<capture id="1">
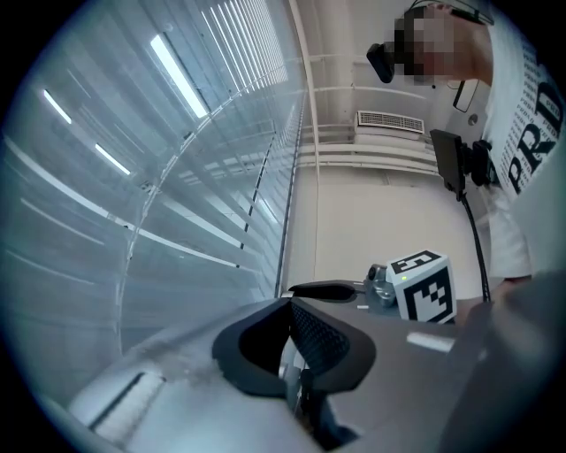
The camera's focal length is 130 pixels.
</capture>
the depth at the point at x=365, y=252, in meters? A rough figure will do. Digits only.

1.4

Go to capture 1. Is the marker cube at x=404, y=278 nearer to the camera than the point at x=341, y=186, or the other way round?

marker cube at x=404, y=278

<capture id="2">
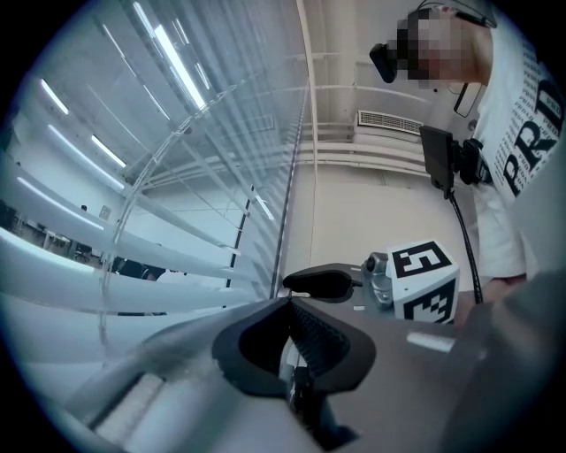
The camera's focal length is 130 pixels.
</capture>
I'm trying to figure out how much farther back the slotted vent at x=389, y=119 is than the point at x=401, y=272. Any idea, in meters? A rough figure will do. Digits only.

1.0

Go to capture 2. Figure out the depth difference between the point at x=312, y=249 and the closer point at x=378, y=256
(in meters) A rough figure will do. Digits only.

1.4

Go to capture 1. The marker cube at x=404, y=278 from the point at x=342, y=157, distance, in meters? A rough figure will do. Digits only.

1.8

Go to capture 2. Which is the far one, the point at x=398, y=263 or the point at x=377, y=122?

point at x=377, y=122

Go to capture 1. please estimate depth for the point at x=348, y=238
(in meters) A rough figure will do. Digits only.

1.5

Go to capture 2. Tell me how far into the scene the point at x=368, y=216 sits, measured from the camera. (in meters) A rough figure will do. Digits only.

1.6

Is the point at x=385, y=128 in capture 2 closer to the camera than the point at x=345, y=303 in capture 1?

nope

